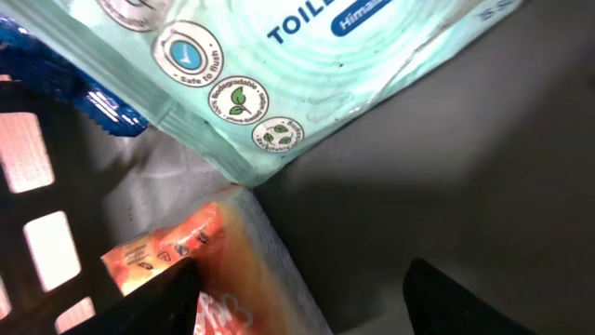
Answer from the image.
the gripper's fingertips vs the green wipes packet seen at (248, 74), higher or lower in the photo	Lower
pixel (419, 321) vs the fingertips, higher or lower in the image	Lower
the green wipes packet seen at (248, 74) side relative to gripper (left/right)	Left
